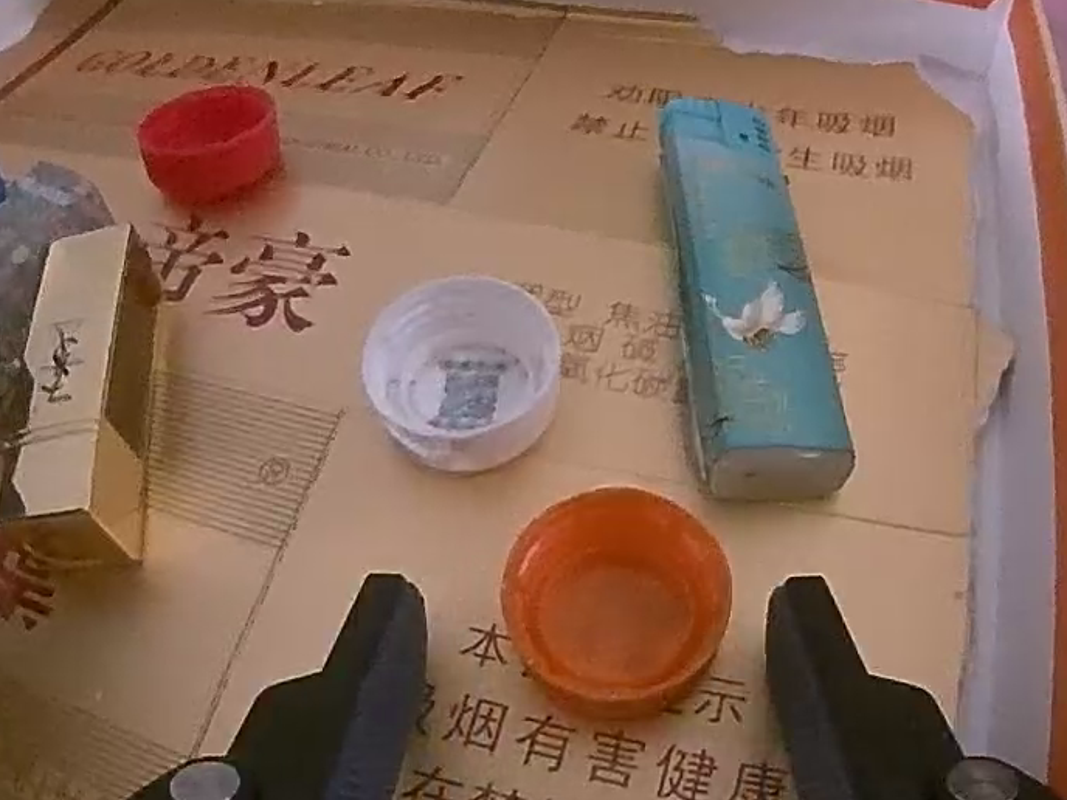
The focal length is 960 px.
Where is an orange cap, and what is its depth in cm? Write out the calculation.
Position in the image: (619, 602)
Edge pixels: (568, 498), (672, 706)
Size in pixels = √((672 − 568)² + (706 − 498)²) = 233 px
True size ≈ 3.1 cm
Distance from the camera = focal length × true size ÷ size in pixels = 960 × 3.1 ÷ 233 = 12.8 cm
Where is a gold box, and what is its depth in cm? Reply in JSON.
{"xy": [87, 393], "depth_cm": 13.4}
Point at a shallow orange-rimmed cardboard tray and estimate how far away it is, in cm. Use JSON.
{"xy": [1061, 377], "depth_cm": 13.1}
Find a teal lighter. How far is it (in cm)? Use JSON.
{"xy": [743, 300], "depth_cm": 15.2}
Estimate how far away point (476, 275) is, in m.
0.169
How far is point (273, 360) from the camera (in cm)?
15.9
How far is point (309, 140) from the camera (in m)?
0.197
